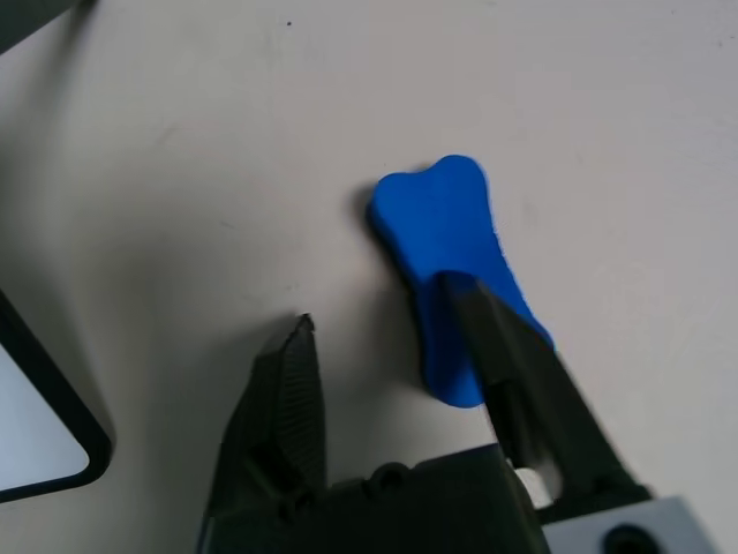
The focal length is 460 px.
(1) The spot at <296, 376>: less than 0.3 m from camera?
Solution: Yes.
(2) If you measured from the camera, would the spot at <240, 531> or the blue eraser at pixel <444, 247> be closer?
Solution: spot at <240, 531>
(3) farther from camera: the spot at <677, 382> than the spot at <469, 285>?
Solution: Yes.
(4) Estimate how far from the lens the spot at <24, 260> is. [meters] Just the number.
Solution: 0.16
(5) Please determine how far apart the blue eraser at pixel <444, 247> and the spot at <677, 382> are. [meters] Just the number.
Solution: 0.11
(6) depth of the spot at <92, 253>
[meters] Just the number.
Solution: 0.16
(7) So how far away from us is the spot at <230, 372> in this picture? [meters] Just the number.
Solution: 0.16
